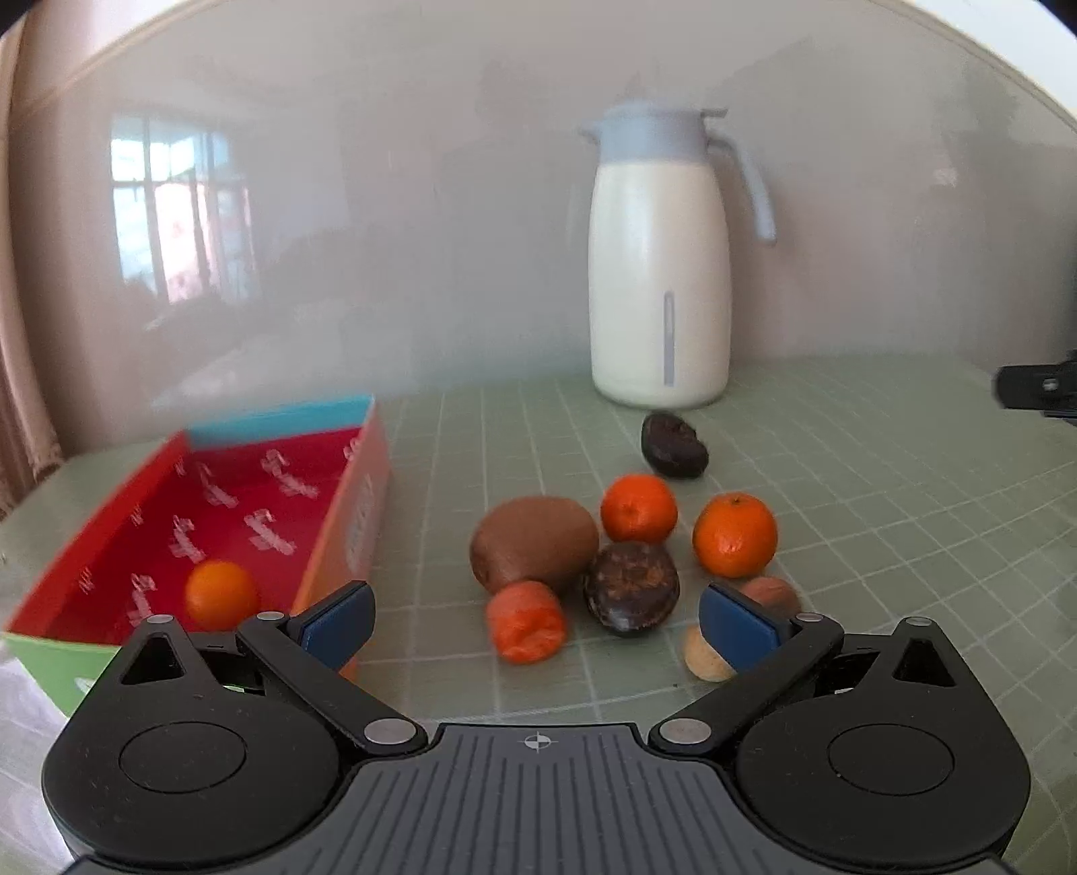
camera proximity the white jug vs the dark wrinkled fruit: the dark wrinkled fruit
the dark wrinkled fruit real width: 0.041 meters
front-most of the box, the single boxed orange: the single boxed orange
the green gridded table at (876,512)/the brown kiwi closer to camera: the brown kiwi
